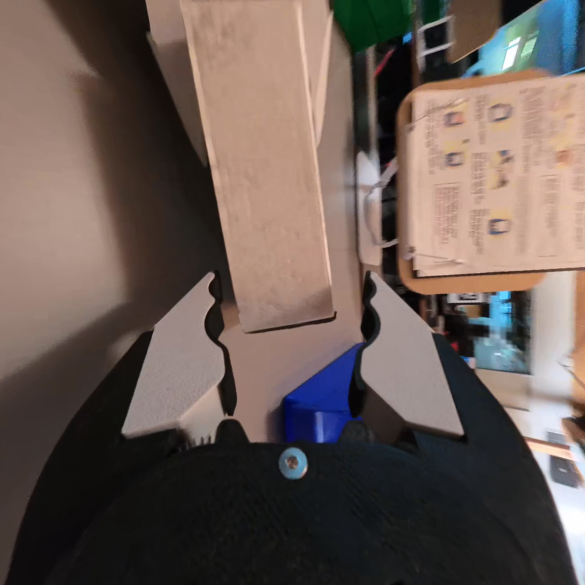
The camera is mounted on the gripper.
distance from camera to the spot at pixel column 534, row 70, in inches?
14.9 inches
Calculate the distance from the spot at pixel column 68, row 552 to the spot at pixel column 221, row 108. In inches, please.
5.7 inches
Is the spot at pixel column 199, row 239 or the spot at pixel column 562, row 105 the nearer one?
The spot at pixel column 199, row 239
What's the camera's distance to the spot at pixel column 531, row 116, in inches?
15.1 inches
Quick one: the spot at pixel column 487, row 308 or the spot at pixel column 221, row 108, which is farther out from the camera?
The spot at pixel column 487, row 308
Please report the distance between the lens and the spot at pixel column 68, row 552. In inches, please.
1.6 inches
